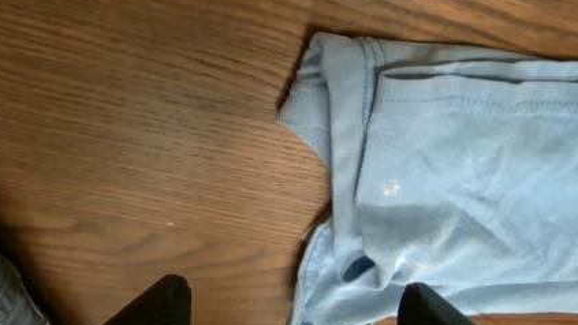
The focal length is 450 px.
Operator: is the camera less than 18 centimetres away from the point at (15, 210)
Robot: no
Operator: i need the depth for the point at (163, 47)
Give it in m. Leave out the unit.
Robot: 0.184
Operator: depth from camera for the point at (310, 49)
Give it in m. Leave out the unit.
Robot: 0.182
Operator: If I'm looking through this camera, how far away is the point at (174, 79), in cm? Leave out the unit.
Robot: 19.2
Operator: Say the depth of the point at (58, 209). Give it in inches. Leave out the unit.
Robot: 9.2
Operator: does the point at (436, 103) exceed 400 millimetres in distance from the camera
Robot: no
